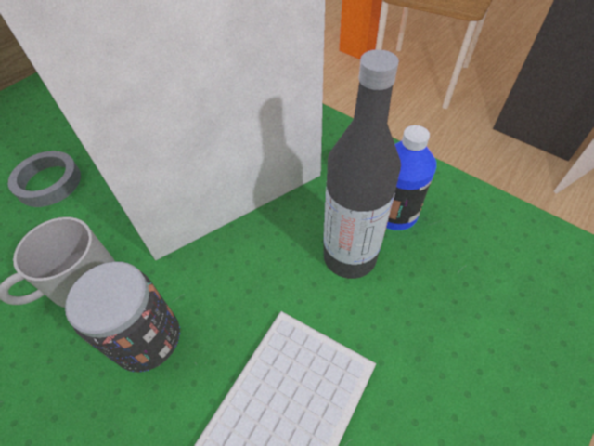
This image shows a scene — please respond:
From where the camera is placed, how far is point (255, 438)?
418 millimetres

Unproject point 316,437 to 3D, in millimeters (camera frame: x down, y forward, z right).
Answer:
(225, 419, 20)

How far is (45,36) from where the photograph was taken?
31.0cm

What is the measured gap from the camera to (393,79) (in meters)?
0.322

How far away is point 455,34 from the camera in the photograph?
2.349 m

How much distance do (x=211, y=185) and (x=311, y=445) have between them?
0.328m

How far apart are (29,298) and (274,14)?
45.8 cm

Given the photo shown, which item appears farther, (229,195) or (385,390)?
(229,195)

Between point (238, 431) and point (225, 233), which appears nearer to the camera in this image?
point (238, 431)

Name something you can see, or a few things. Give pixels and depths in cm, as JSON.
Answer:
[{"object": "mug", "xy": [53, 258], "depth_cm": 55.1}, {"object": "bottle", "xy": [411, 177], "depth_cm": 49.7}, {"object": "jar", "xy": [122, 316], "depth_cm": 38.4}]

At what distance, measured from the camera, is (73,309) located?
0.390 meters

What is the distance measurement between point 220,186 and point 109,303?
0.691ft

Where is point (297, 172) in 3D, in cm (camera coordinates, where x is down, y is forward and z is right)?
(-7.8, 61.3, 0.1)

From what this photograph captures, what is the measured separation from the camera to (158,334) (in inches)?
17.18

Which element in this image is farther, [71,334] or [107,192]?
[107,192]

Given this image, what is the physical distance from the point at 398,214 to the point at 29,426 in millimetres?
514

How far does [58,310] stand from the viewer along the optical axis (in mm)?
527

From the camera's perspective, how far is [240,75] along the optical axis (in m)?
0.435
